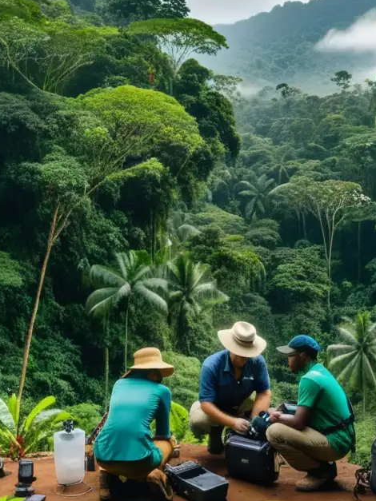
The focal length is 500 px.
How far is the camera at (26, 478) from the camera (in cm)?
340.2
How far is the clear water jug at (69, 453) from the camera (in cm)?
346.1
